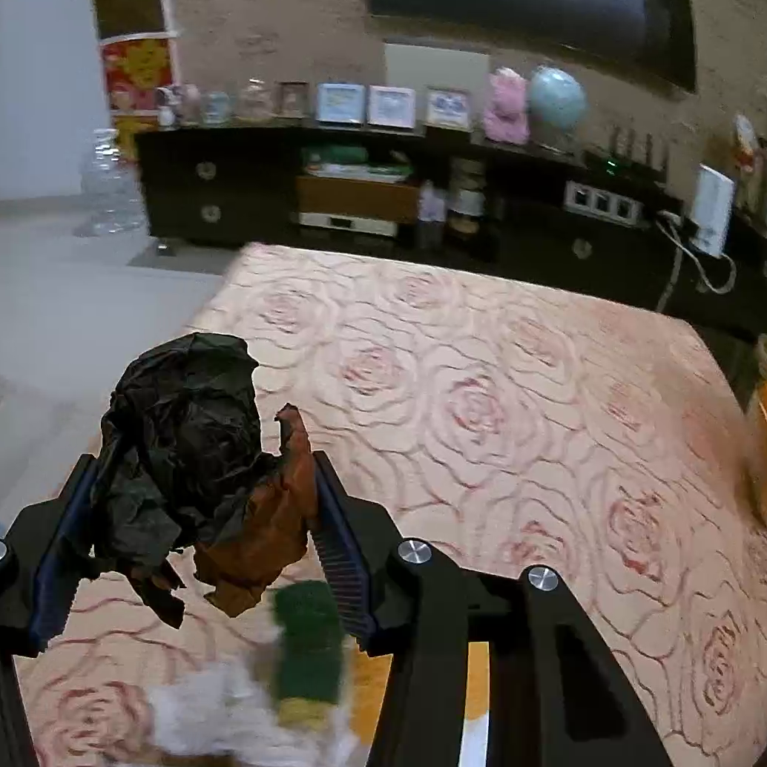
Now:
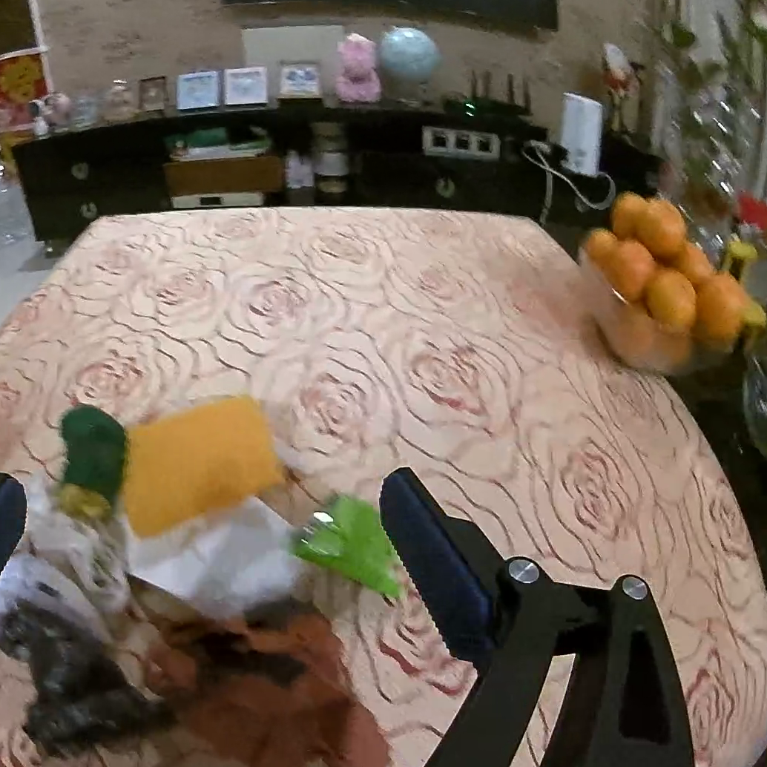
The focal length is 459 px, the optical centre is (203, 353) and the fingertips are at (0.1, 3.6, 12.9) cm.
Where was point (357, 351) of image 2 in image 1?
[562, 493]
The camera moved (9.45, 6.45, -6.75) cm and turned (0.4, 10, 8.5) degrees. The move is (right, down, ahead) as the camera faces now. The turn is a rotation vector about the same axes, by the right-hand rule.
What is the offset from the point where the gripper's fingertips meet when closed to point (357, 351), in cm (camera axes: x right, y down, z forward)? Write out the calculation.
Match in image 1: (562, 493)
Lens distortion: too large to triangulate
Depth by eye ≈ 33.9 cm
Right of the camera ≈ 11.9 cm
Down from the camera ≈ -0.2 cm
From the fingertips = (right, down, depth) − fingertips = (11.9, -0.2, 33.9) − (0.1, 3.6, 12.9) = (11.8, -3.8, 21.0) cm
Between the fingers? no
